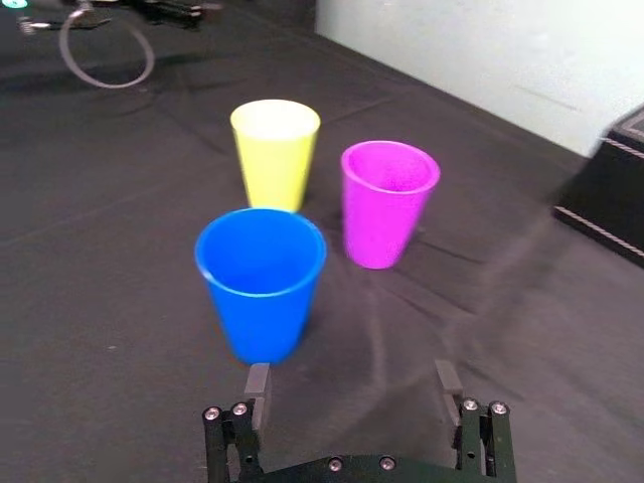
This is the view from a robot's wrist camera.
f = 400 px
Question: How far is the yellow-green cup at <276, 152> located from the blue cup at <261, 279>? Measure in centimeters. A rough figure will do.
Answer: ~9cm

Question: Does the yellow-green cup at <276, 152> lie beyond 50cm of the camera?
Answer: Nope

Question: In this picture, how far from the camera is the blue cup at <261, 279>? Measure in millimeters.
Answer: ~261mm

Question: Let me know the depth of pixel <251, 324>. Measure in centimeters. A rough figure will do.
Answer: ~20cm

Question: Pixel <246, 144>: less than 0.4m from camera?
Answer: Yep

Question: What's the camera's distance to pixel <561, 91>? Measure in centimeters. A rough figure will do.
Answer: ~70cm

